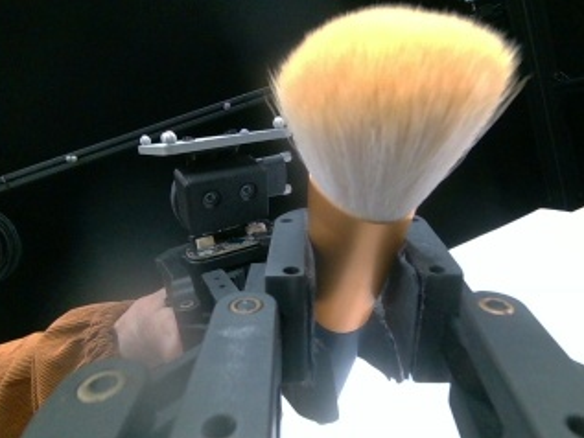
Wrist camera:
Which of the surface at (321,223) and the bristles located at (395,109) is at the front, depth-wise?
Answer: bristles located at (395,109)
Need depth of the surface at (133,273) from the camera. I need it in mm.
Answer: 1194
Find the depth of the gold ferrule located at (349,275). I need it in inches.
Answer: 3.4
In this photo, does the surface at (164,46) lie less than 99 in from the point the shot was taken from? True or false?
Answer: true
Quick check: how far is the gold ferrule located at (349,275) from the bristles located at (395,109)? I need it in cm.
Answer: 3.8
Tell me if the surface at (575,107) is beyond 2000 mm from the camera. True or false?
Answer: false
